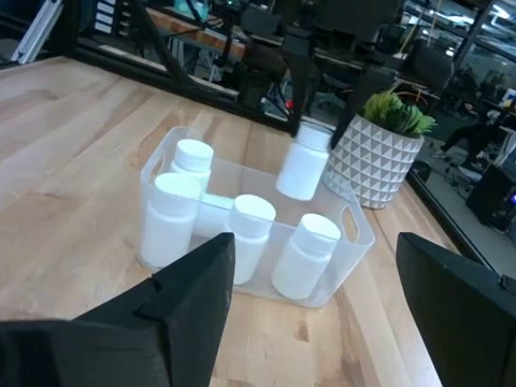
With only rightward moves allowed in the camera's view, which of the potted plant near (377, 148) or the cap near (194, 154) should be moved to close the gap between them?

The cap

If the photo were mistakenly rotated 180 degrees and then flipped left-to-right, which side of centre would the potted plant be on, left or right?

Right

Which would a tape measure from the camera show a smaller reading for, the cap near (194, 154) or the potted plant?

The cap

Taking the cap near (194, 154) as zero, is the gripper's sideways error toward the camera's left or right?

Right

